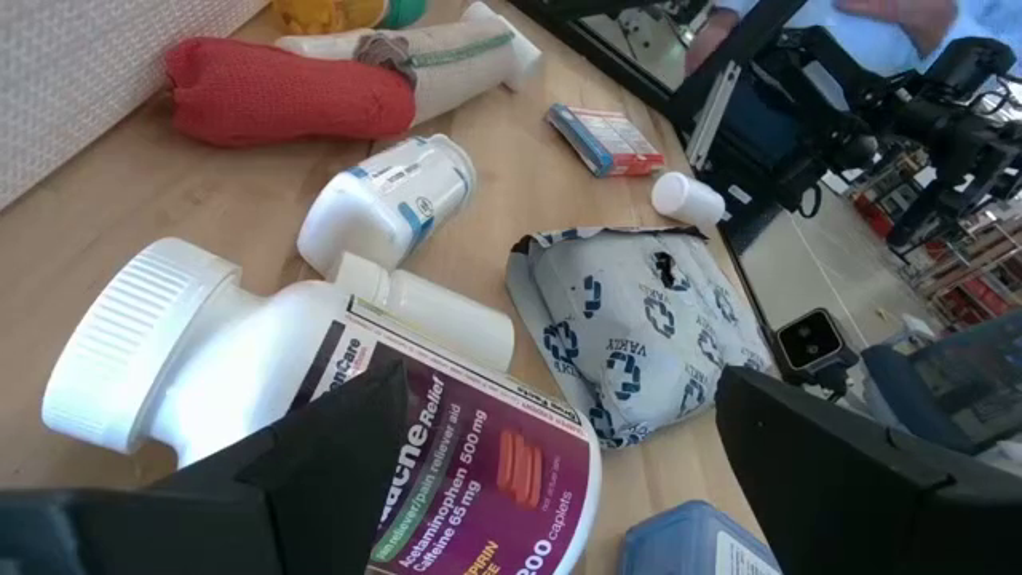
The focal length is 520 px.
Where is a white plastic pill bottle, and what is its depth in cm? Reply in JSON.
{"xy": [392, 198], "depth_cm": 21.2}
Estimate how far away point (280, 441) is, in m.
0.068
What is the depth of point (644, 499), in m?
0.263
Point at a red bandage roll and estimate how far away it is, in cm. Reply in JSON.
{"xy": [261, 95], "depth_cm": 22.3}
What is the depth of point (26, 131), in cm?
15.8
